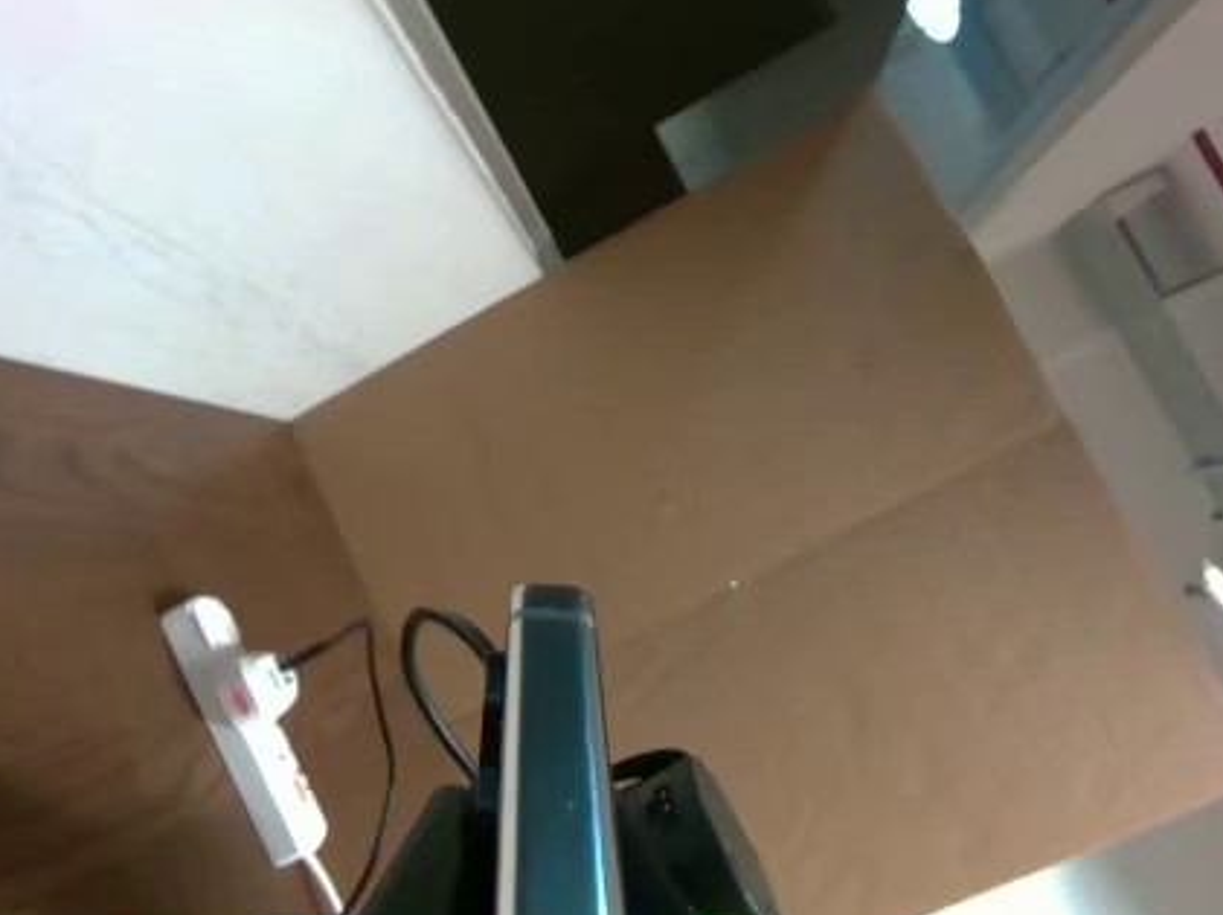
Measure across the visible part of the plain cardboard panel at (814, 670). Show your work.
True span ≈ 79.2 cm
Endpoints: (580, 260), (946, 900)
Span in pixels = √((946 − 580)² + (900 − 260)²) = 737 px
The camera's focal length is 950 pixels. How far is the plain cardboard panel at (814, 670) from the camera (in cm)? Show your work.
Distance from the camera = focal length × true span ÷ span in pixels = 950 × 79.2 ÷ 737 = 102.1 cm
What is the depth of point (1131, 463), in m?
3.007
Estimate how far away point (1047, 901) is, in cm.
295.6
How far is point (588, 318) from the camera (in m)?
1.068
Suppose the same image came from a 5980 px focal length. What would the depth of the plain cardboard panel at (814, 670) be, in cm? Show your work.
Distance from the camera = focal length × true span ÷ span in pixels = 5980 × 79.2 ÷ 737 = 642.6 cm
